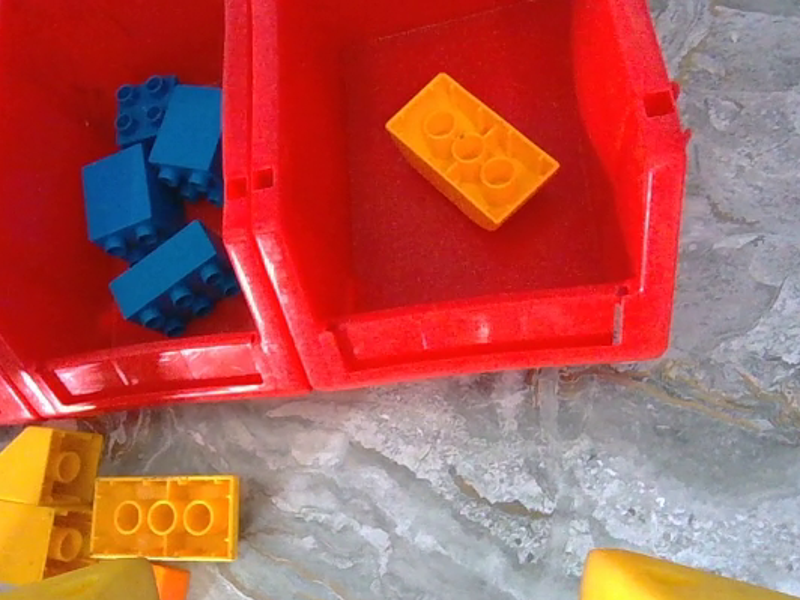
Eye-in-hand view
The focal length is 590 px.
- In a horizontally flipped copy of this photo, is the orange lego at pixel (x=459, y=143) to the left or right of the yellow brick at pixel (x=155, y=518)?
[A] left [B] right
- A
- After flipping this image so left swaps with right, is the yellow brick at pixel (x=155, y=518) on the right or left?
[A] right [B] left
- A
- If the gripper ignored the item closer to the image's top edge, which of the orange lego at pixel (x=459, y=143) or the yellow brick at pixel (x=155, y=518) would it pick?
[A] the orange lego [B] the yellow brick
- B
